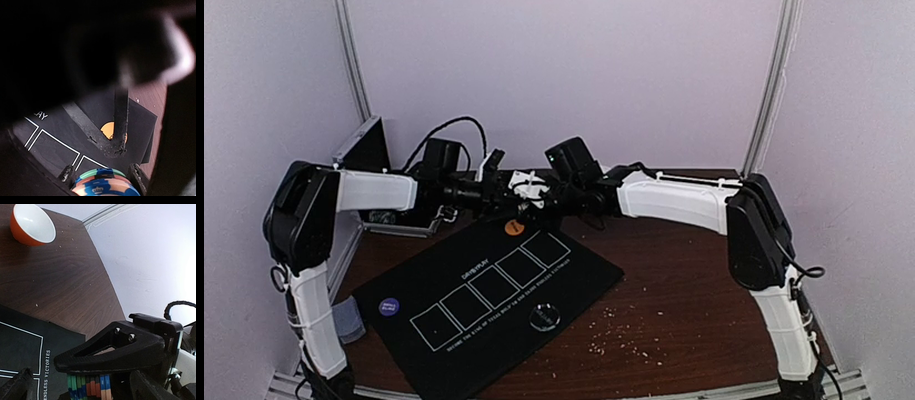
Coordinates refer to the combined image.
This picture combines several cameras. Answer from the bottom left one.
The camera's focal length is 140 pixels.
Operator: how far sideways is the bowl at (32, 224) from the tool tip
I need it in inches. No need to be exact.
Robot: left 5
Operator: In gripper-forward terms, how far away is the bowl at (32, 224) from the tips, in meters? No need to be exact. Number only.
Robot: 0.27
